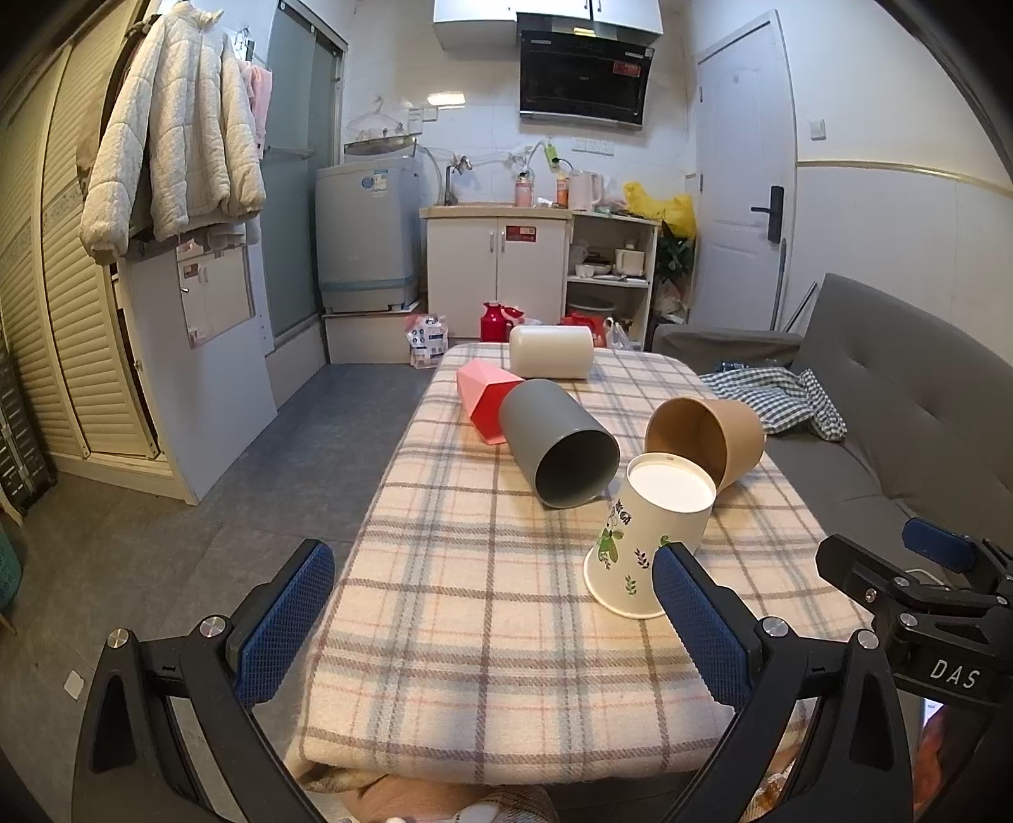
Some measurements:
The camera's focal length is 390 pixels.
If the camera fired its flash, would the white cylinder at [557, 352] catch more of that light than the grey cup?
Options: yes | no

no

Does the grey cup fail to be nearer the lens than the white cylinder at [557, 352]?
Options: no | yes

no

